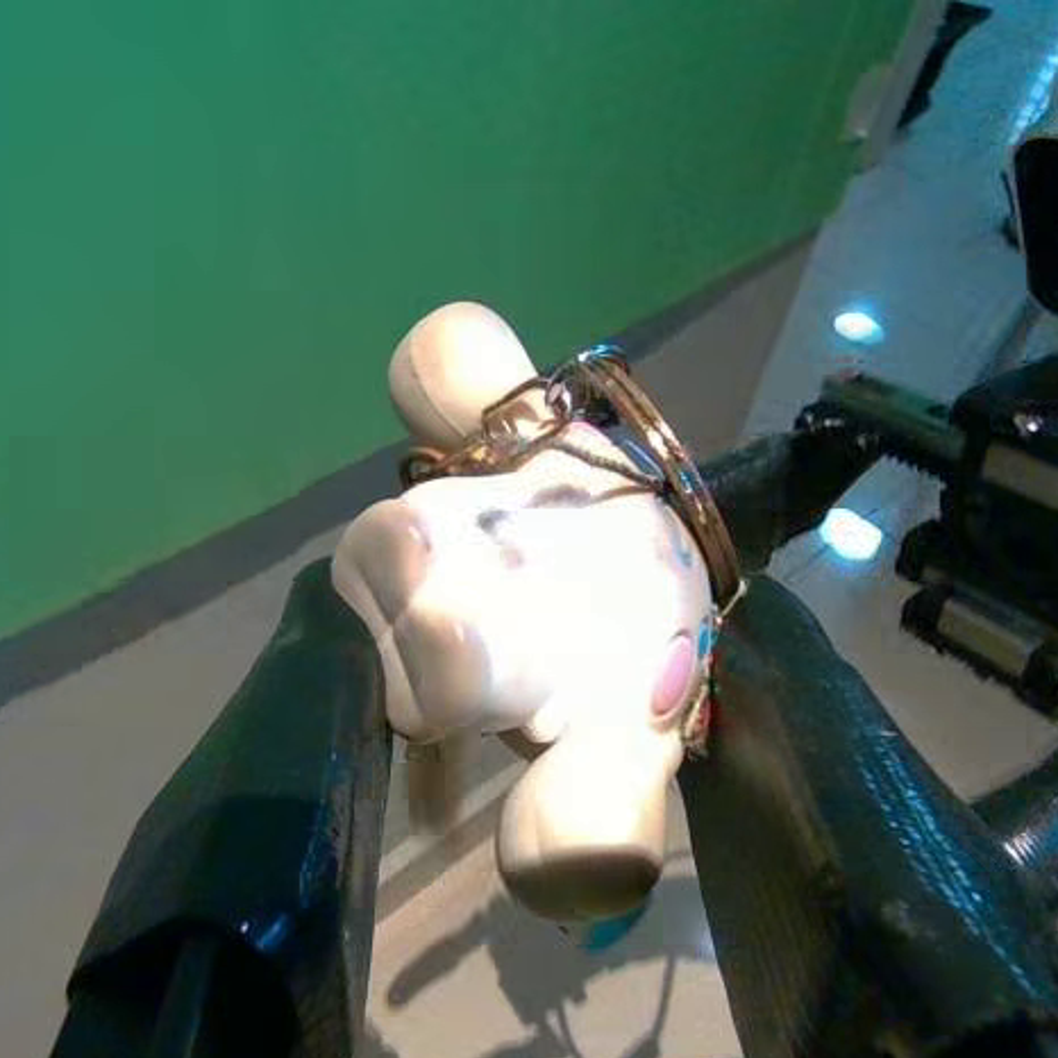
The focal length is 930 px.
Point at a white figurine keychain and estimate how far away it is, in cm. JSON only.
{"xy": [543, 589], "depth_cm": 8.3}
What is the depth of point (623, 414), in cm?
9.5
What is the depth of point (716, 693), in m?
0.09
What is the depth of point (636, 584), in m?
0.09
